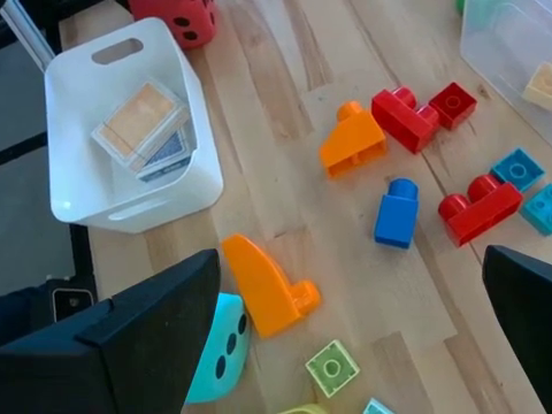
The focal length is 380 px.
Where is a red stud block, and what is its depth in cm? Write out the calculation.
Position in the image: (411, 125)
Opposite edges: (379, 94), (430, 137)
Size in the image = sqrt((430 - 379)^2 + (137 - 94)^2) = 67 px
Actual size: about 6.5 cm
Distance from the camera = focal length * actual size / size in the image = 380 * 6.5 / 67 = 36.9 cm
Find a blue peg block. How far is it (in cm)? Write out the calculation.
Position in the image: (515, 170)
Opposite edges: (504, 157), (531, 186)
Size in the image = sqrt((531 - 504)^2 + (186 - 157)^2) = 40 px
Actual size: about 3.3 cm
Distance from the camera = focal length * actual size / size in the image = 380 * 3.3 / 40 = 31.4 cm
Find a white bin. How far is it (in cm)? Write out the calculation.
Position in the image: (86, 176)
Opposite edges: (101, 37), (145, 229)
Size in the image = sqrt((145 - 101)^2 + (229 - 37)^2) = 197 px
Actual size: about 20.6 cm
Distance from the camera = focal length * actual size / size in the image = 380 * 20.6 / 197 = 39.7 cm
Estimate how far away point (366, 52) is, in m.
0.42
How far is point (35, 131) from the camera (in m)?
1.64
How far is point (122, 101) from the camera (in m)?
0.44
